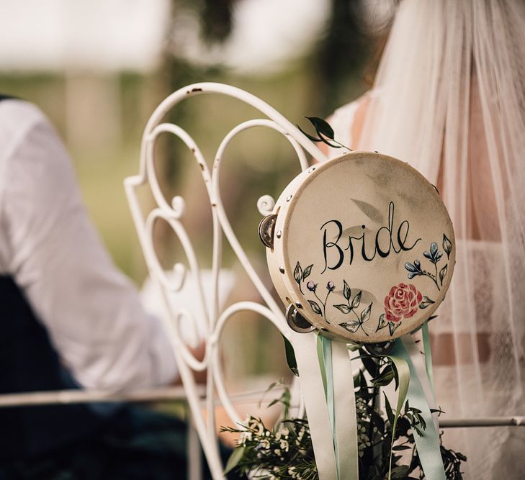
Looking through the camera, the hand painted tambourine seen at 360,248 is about 1031 mm away.
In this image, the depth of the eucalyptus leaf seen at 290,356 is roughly 1108 mm.
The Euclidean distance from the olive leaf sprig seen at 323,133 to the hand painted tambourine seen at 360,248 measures 148 mm.
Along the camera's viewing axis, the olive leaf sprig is 1093 mm out.
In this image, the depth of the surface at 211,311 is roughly 1309 mm.
